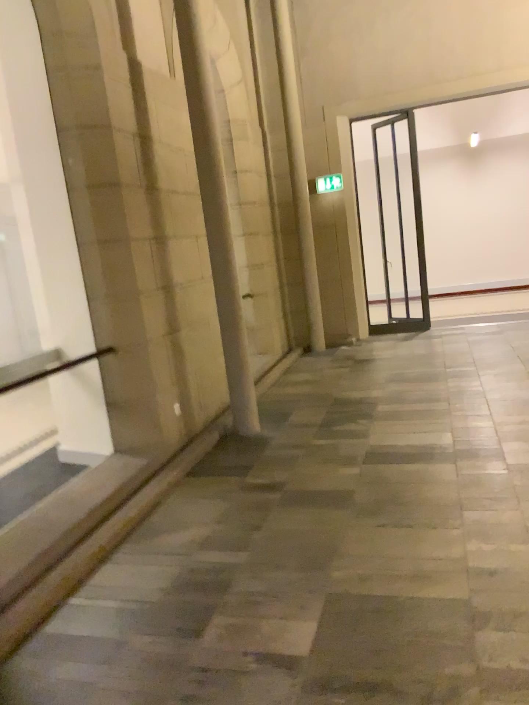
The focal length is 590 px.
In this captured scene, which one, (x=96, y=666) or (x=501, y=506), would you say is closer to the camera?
(x=96, y=666)

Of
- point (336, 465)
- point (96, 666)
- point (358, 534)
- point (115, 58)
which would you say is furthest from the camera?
point (115, 58)

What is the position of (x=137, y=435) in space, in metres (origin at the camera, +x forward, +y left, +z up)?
(4.52, 0.96, -0.69)

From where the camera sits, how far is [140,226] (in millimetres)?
4465

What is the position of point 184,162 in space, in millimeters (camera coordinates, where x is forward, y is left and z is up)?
(4828, 642, 1489)

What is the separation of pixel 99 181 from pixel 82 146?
10.1 inches

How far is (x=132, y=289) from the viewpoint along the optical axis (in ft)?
14.3

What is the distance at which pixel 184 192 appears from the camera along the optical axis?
4.91m

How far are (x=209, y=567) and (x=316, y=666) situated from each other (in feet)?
2.93

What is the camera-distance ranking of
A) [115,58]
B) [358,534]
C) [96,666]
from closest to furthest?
[96,666], [358,534], [115,58]

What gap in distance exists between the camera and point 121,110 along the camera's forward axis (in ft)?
14.2

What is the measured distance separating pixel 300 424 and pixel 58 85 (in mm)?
3108

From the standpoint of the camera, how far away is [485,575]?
102 inches

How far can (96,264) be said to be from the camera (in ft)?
13.9

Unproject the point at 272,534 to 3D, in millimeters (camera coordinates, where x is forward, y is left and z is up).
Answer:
(3168, -51, -1016)

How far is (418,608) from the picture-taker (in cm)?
241

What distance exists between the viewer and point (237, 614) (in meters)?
2.51

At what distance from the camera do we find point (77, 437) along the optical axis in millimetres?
4703

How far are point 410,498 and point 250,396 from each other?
192 centimetres

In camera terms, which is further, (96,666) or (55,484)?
(55,484)

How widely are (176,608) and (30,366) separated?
2287 millimetres

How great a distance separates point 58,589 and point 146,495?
3.31 feet

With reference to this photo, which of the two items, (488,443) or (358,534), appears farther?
(488,443)
